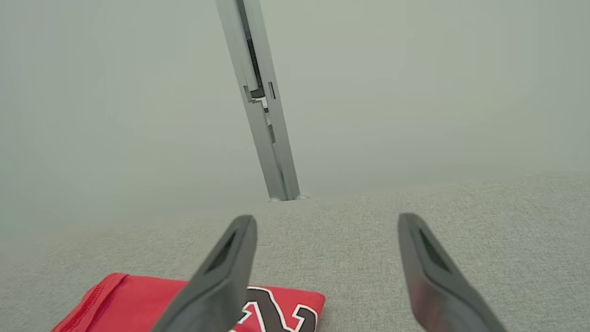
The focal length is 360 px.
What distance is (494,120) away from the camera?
71.4 centimetres

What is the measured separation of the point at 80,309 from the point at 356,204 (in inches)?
12.70

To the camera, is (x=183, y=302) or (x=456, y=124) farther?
(x=456, y=124)

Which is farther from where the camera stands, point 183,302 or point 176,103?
point 176,103

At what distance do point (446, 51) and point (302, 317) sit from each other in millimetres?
610

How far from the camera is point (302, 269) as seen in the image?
0.346m

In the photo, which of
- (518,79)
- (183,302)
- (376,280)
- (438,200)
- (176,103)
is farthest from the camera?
(176,103)

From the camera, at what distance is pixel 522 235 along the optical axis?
333mm

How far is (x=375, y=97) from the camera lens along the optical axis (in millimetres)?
737

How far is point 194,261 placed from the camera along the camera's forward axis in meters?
0.400

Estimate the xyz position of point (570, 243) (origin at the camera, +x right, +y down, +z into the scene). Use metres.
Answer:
(0.257, 0.071, 0.311)

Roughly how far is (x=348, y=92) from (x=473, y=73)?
0.243 meters

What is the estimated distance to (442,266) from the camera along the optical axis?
8.4cm

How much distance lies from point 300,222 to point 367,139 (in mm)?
382

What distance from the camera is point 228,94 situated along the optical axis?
2.585ft

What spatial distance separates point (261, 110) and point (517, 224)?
22.15 inches

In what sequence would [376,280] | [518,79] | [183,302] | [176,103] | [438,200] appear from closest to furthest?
[183,302]
[376,280]
[438,200]
[518,79]
[176,103]

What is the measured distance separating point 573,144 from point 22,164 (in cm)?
129.9

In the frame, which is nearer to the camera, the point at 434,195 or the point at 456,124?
the point at 434,195

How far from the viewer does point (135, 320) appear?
0.280 metres

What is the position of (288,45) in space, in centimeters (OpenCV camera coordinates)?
(-1.1, -23.7, 73.0)

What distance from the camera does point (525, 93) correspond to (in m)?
0.686

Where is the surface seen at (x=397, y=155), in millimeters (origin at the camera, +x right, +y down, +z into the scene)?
(225, -22, 774)
